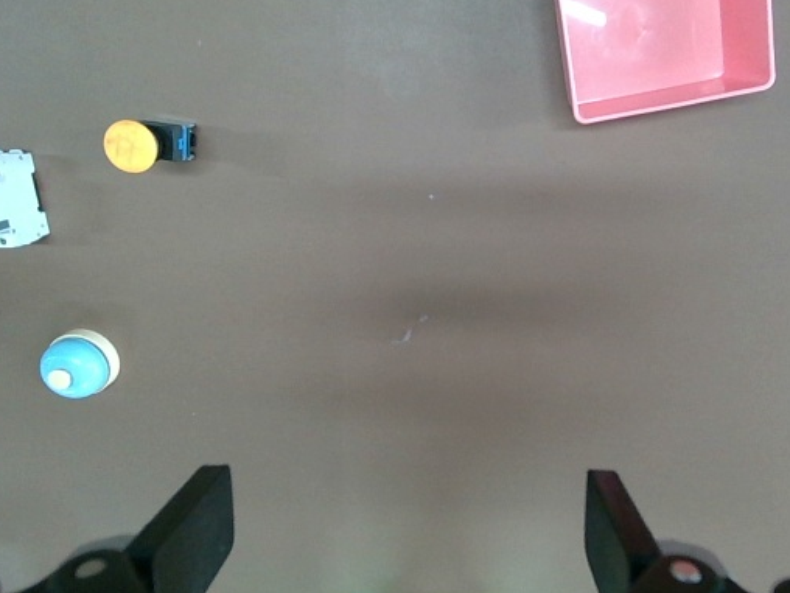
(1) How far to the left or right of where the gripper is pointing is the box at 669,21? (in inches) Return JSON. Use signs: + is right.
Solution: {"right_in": 7.3}
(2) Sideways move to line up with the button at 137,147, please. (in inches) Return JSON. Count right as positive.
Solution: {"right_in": -8.8}
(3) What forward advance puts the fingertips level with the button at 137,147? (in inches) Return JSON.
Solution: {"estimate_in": 11.8}
